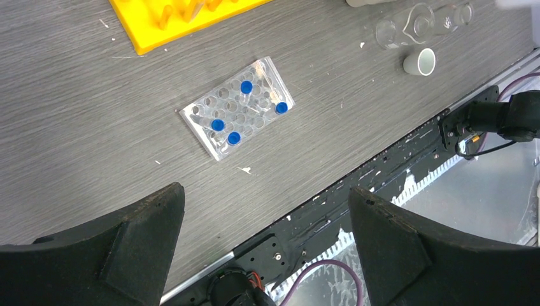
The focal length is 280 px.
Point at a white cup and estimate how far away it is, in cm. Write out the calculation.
Location: (419, 64)
Opposite edges: (404, 62), (435, 62)
Size in the image = 435 − 404 = 31 px
Real size ≈ 5.2 cm
Depth = focal length × real size ÷ size in the image = 280 × 5.2 ÷ 31 = 47.0 cm
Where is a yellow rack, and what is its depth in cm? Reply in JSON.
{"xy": [158, 20], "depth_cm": 31.0}
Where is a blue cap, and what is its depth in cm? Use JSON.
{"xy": [246, 86], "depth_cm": 35.5}
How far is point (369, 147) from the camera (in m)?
0.495
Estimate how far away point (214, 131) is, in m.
0.354
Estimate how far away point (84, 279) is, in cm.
6.8
